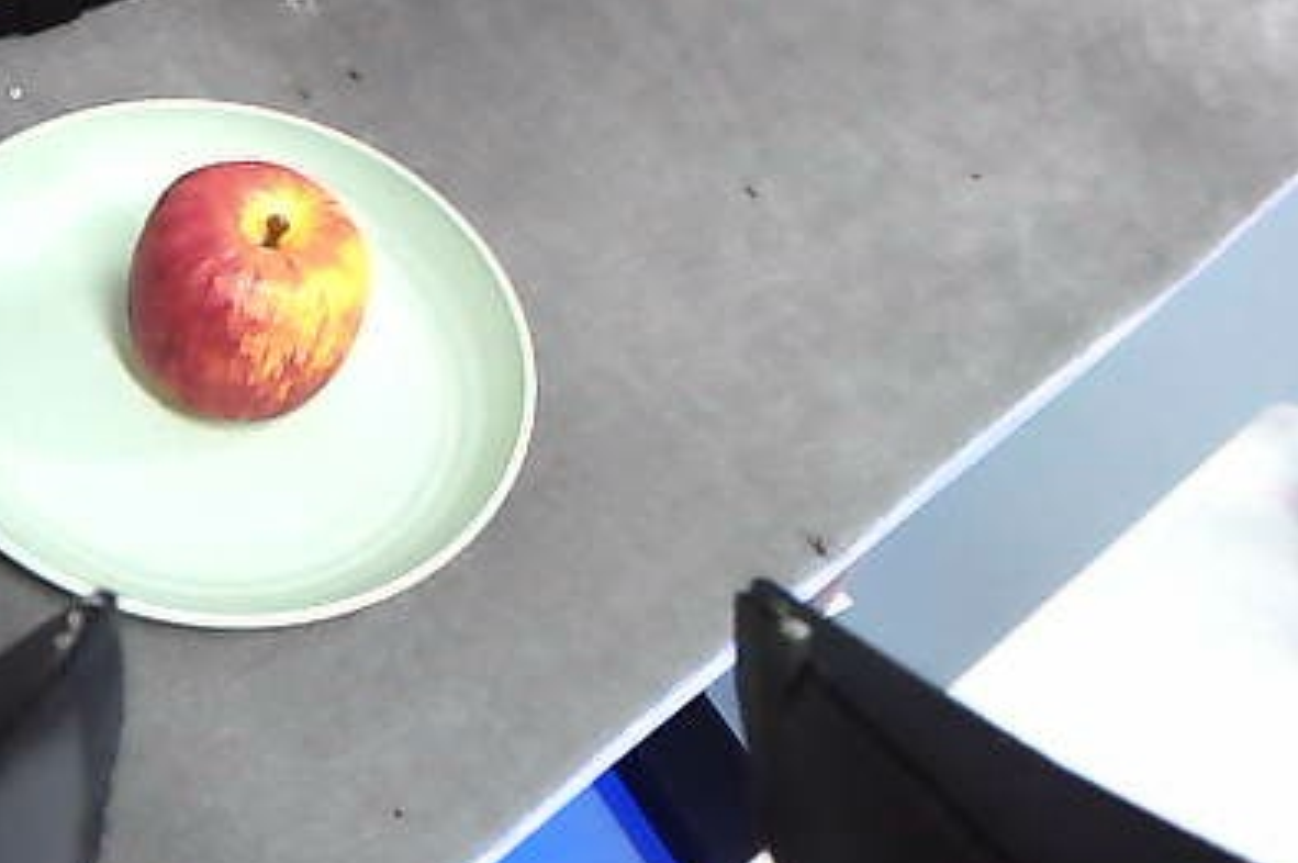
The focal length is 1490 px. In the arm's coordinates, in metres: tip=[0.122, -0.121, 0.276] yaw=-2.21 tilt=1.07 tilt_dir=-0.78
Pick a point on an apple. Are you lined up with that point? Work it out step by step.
Apple: at (248, 291)
Going straight down, the gripper lands: below the image
Offset right in the image ≈ -0.003 m
Offset up in the image ≈ 0.217 m
Image right, in the arm's axes = (cos(yaw), sin(yaw)) = (cos(-2.21), sin(-2.21)) = (-0.597, -0.803)
Image up, in the arm's axes = (-sin(yaw), cos(yaw)) = (0.803, -0.597)
Move = offset right * image right + offset up * image up = -0.003 * (-0.597, -0.803) + 0.217 * (0.803, -0.597) = (0.176, -0.127) m
Target = tip + move = (0.122, -0.121) + (0.176, -0.127) = (0.298, -0.248) m
Distance to move = sqrt(0.176^2 + (-0.127)^2) = 0.217 m
Lined up (within 0.02 m)? 0.217 >= 0.02, so no
